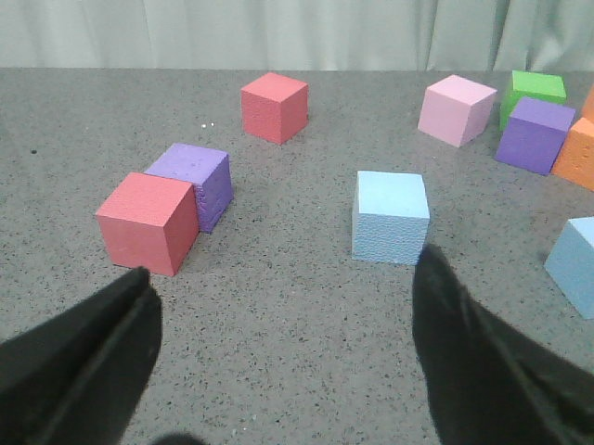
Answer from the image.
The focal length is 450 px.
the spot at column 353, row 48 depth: 728 millimetres.
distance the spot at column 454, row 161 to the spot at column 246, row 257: 283 millimetres.
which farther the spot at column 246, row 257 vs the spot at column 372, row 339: The spot at column 246, row 257.
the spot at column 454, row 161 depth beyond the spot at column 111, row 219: 173 millimetres.
